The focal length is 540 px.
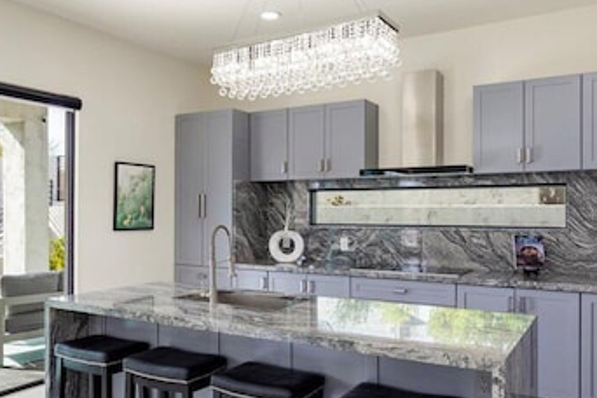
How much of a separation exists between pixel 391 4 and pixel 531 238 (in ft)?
7.16

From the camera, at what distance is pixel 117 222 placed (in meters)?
4.94

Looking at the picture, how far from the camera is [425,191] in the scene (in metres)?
4.97

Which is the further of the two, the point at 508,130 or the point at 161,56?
the point at 161,56

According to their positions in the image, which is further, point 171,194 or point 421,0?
point 171,194

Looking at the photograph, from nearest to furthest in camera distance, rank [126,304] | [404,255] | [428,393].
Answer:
[428,393] < [126,304] < [404,255]

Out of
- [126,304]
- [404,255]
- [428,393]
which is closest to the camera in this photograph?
[428,393]

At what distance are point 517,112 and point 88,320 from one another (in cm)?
349

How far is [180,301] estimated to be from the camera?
287cm

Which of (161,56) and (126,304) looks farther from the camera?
(161,56)

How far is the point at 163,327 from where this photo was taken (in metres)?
2.98

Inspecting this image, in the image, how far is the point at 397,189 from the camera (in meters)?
5.10

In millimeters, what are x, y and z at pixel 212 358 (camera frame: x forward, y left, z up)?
(2640, 438, -808)

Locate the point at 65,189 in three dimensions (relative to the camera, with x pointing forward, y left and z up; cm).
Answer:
(466, 205, 8)

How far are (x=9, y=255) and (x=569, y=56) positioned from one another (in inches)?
226

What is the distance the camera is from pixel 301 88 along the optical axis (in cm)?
316

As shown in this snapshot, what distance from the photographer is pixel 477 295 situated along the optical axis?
13.3 ft

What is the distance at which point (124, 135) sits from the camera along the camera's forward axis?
510 cm

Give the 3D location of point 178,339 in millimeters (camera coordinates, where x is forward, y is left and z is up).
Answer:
(2915, 668, -785)

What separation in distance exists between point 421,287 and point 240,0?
8.68 ft

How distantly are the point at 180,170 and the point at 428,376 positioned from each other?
3986 millimetres

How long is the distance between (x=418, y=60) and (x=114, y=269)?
135 inches

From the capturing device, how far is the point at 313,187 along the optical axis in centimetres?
553
